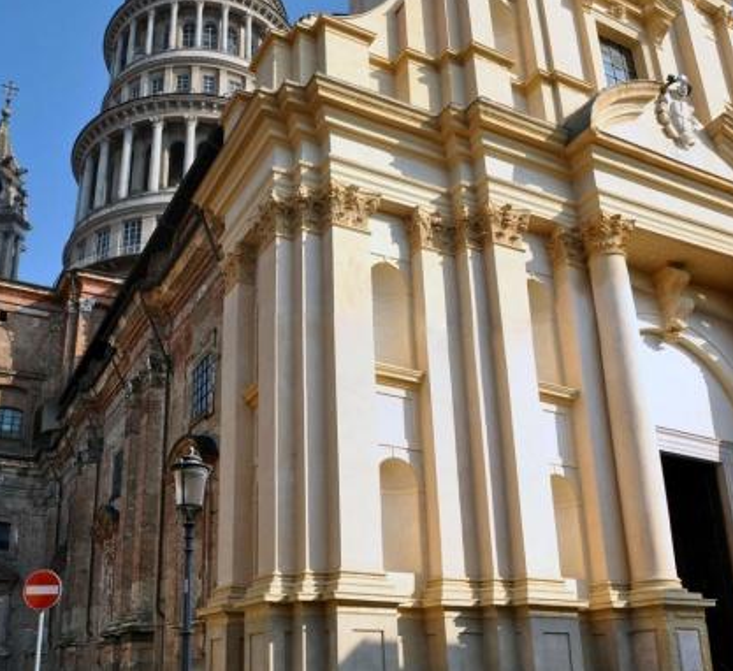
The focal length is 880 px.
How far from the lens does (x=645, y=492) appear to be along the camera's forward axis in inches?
606

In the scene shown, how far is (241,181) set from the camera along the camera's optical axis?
57.7 ft

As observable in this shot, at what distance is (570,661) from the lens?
14.2 metres

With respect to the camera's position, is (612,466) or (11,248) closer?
(612,466)

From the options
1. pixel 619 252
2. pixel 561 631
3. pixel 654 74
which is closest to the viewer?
pixel 561 631

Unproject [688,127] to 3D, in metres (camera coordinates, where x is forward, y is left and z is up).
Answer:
(19.72, -7.41, 4.82)

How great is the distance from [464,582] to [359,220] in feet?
21.0

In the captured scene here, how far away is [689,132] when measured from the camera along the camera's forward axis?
19.8 metres

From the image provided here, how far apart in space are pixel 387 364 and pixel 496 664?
5063 mm

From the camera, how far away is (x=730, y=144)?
2058 centimetres

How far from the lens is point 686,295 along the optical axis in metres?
19.7

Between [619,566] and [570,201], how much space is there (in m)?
7.19

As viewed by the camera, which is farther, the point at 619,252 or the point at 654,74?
the point at 654,74

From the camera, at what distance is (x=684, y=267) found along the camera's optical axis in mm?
19463

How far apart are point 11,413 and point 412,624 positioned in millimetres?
34417

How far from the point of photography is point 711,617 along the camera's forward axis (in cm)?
1857

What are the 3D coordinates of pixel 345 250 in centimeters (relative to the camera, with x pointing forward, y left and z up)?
(1538, 37, 153)

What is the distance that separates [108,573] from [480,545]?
1742 centimetres

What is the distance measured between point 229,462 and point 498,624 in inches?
219

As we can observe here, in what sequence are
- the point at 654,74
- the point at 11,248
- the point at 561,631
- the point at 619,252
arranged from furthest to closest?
the point at 11,248 > the point at 654,74 > the point at 619,252 > the point at 561,631

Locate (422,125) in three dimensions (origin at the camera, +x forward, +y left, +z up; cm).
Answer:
(1702, -111, 417)

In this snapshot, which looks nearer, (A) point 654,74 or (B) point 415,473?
(B) point 415,473

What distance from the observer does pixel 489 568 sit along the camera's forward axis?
47.5ft
